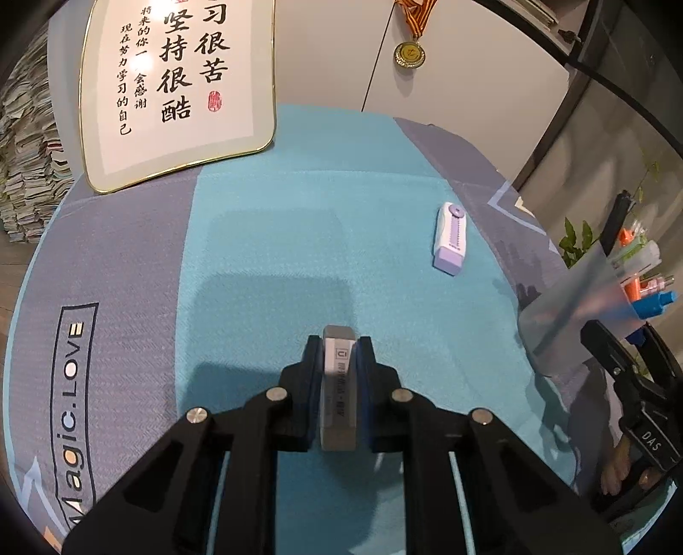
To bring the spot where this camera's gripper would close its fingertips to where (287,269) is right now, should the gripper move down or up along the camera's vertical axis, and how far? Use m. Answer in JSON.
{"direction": "up", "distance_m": 0.041}

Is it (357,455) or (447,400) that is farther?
(447,400)

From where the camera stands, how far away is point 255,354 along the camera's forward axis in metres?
0.125

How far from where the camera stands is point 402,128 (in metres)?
0.338

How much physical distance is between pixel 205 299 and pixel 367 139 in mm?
257

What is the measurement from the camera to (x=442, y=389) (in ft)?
0.438

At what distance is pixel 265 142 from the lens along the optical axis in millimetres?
218

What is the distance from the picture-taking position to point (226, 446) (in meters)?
0.064

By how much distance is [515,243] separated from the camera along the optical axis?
237 mm

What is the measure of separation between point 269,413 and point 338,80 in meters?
0.569

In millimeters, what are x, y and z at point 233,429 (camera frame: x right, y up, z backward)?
(-33, -46, -65)

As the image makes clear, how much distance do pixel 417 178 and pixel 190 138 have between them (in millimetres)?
227

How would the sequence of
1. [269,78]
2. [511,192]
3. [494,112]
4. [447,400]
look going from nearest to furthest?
[447,400]
[269,78]
[511,192]
[494,112]

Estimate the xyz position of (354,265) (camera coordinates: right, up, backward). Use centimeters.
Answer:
(0.8, 0.9, -17.1)

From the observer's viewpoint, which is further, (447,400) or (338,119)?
(338,119)

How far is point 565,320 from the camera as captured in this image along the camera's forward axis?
13.2 centimetres

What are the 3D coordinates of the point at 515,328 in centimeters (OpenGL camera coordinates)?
(13.5, -3.9, -17.1)

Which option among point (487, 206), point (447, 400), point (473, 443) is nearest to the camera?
point (473, 443)

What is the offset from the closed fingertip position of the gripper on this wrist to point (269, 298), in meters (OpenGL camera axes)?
(-0.041, 0.024, -0.014)

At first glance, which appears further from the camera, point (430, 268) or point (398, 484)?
point (430, 268)

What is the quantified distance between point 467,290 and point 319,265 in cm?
11.1

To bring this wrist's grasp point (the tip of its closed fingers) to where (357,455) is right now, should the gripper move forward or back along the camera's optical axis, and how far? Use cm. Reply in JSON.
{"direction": "back", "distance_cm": 2.5}

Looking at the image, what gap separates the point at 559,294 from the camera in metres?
0.141

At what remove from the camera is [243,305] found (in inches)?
5.45

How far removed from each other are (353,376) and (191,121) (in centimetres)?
23.6

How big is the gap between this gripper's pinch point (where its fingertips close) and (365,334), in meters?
0.020

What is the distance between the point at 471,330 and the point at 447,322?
0.78 inches
